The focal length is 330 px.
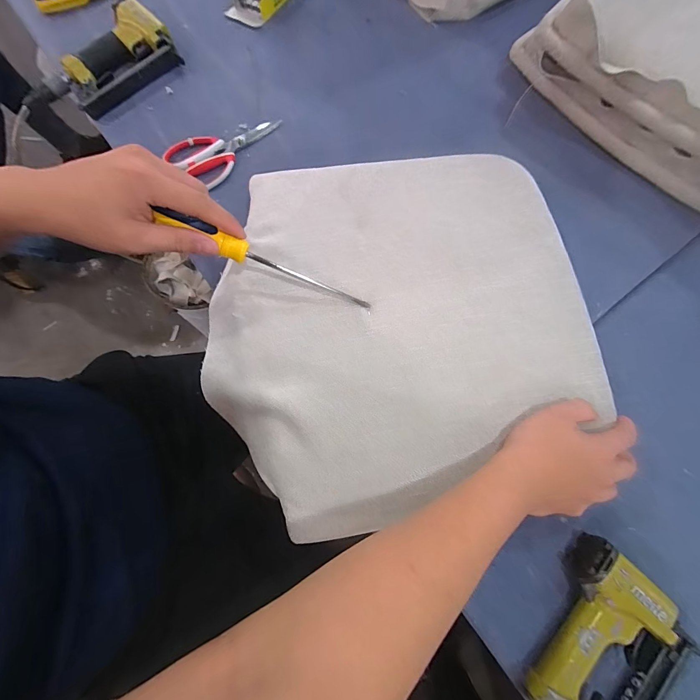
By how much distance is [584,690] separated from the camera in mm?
353

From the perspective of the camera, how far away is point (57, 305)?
4.359 ft

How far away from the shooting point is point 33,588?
246 millimetres

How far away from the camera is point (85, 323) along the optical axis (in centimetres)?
131.2

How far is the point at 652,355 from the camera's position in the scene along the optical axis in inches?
18.44

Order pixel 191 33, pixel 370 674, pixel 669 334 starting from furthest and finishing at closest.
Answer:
pixel 191 33, pixel 669 334, pixel 370 674

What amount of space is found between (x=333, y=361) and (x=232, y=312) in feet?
0.41

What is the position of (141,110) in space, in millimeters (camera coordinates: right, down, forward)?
(-358, -410, 567)

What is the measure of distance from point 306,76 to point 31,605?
789 mm

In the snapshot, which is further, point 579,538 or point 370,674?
point 579,538

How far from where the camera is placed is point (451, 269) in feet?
1.31

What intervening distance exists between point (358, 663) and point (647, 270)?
618 millimetres

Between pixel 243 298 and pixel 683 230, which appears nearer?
pixel 243 298

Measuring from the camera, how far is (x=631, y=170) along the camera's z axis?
545 millimetres

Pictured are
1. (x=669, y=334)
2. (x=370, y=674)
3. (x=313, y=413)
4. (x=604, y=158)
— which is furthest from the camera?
(x=604, y=158)

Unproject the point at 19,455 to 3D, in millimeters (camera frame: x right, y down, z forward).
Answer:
(-270, 86, 270)

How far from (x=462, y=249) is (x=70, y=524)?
491 millimetres

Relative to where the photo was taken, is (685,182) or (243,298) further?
(685,182)

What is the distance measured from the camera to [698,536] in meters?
0.41

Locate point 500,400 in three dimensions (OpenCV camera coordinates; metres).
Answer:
(0.168, 0.056, 0.367)

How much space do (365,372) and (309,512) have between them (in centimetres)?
15.4

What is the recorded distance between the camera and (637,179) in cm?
54.2

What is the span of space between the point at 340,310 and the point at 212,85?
0.54 m
